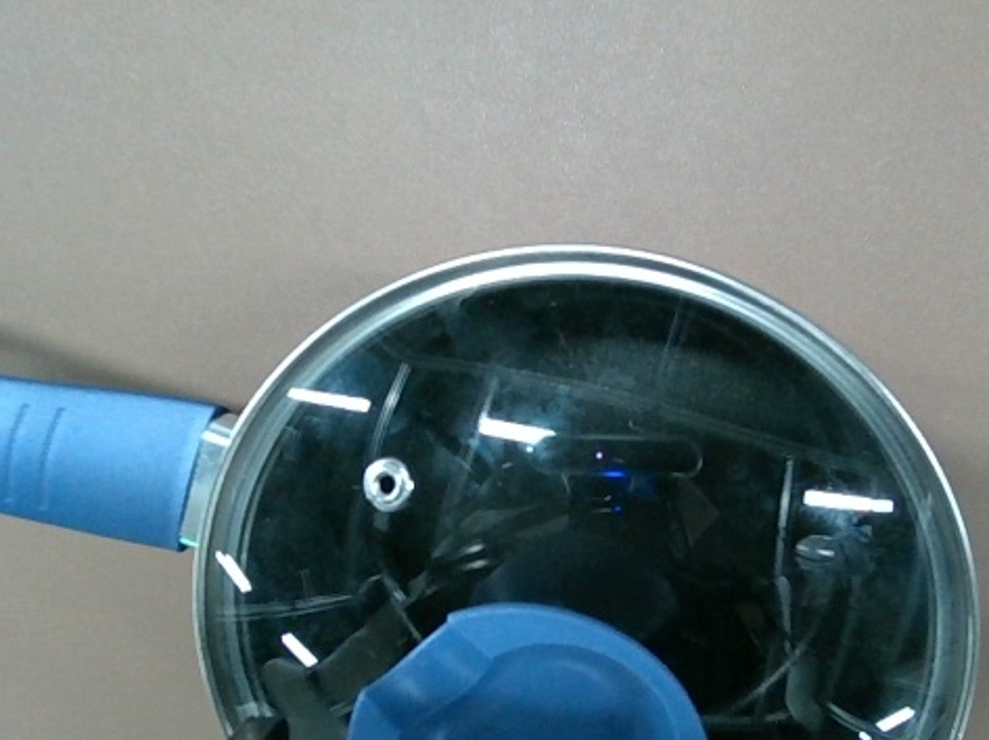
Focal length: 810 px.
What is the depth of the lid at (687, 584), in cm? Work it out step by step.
True size: about 17.2 cm
Edges: (199, 584), (973, 584)
Size in pixels = 973 - 199 = 774 px
Depth = focal length * true size / size in pixels = 810 * 17.2 / 774 = 18.0 cm
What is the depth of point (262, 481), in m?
0.182
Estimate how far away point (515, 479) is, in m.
0.176
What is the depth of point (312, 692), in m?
0.195
